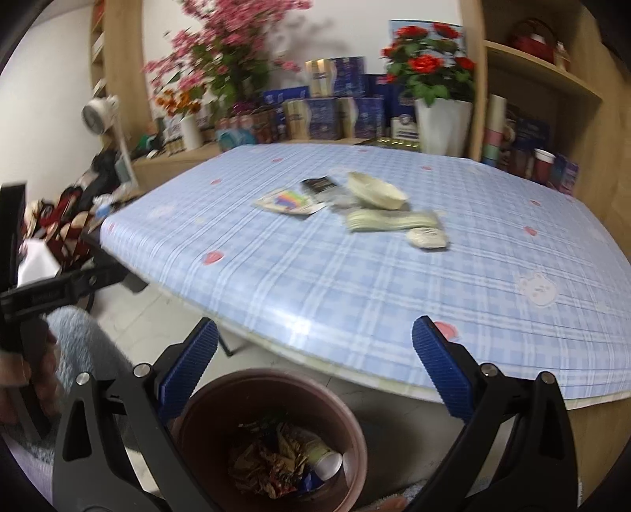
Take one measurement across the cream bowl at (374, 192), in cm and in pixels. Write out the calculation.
Real size ~ 8.3 cm
Opposite edges: (346, 179), (404, 204)
Size in pixels = sqrt((404 - 346)**2 + (204 - 179)**2) = 63 px
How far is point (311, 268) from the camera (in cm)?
24.3
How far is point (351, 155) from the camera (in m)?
0.556
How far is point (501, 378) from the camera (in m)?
0.055
